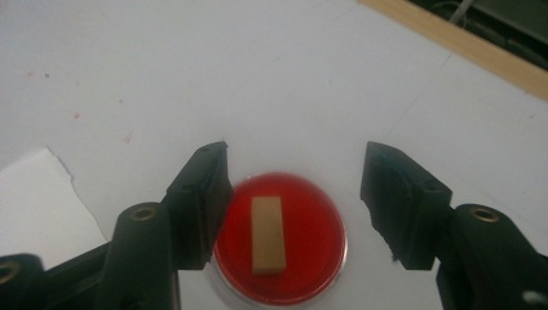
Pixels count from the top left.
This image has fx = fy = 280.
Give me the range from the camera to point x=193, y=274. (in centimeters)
15.6 cm
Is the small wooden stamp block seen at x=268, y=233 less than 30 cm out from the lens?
yep
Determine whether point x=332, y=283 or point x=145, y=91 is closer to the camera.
point x=332, y=283
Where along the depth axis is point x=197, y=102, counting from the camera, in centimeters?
22.2 cm
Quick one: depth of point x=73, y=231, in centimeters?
16.0 cm
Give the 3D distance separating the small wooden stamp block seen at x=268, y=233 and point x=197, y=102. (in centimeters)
13.1 cm
